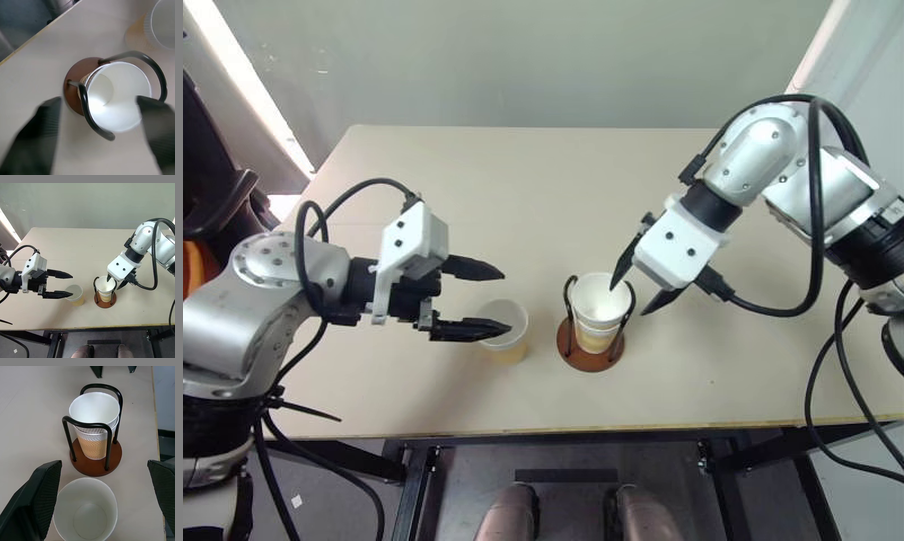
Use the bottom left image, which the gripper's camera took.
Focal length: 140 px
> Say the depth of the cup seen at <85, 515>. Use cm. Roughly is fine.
~24 centimeters
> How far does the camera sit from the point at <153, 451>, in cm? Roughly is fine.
~29 centimeters
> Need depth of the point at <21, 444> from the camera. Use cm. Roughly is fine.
~32 centimeters
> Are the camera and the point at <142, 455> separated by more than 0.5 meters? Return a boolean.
False
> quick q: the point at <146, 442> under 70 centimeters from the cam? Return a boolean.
True
